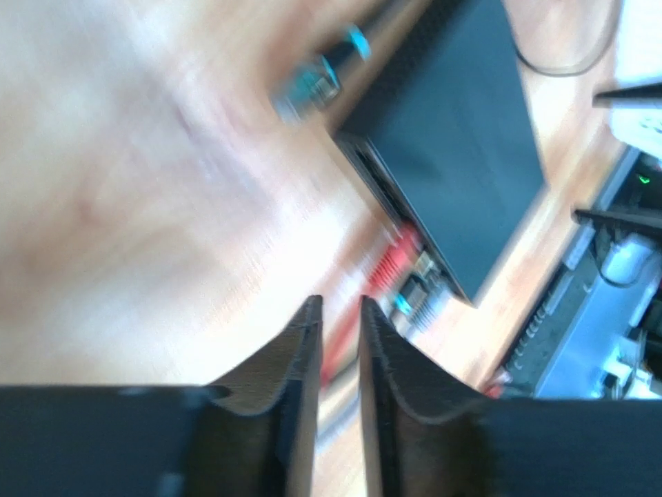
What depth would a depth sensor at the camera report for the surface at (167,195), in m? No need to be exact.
Roughly 0.15 m from the viewpoint.
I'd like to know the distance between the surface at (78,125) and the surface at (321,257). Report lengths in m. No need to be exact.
About 0.11 m apart.
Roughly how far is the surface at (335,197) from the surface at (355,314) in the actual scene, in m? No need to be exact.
Straight line: 0.07 m.
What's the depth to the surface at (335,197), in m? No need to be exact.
About 0.21 m from the camera.
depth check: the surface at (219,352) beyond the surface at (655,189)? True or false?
false
